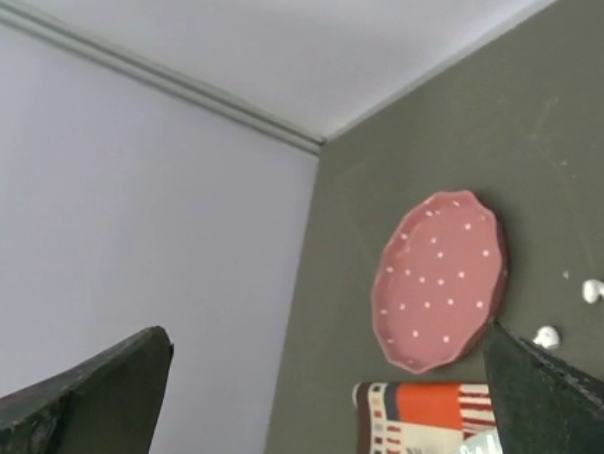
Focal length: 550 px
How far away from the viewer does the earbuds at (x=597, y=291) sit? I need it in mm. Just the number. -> 404
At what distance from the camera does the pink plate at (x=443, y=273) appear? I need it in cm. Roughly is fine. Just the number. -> 57
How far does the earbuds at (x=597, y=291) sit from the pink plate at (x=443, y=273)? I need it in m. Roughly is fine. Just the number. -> 0.18
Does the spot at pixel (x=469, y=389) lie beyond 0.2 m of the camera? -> yes
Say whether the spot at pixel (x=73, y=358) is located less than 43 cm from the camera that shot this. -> no
